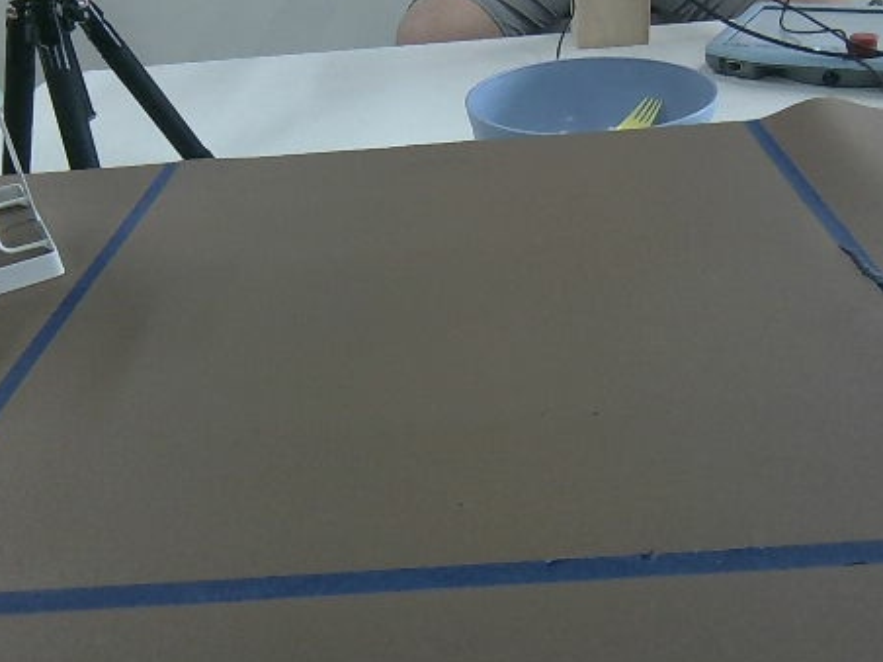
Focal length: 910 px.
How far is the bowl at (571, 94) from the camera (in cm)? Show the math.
Real size ≈ 19.6 cm
Edges: (465, 104), (713, 85)
Apparent size = sqrt((713 - 465)^2 + (104 - 85)^2) = 249 px
Depth = focal length * real size / apparent size = 910 * 19.6 / 249 = 71.6 cm
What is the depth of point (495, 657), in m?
0.269
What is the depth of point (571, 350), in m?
0.402
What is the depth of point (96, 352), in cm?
43.1
